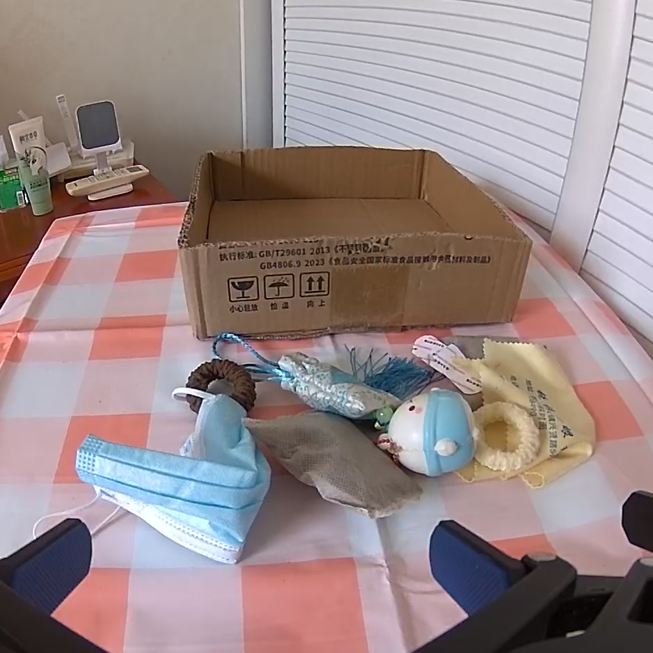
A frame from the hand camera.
If you walked around to the far side and faced the camera, would the grey pouch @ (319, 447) be on your right or left relative to the blue face mask? Answer in JSON.
Answer:
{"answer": "left"}
If a scanner swept across the photo starting from its right edge, which would it reach first, the grey pouch or the blue face mask? Answer in JSON.
Answer:
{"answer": "the grey pouch"}
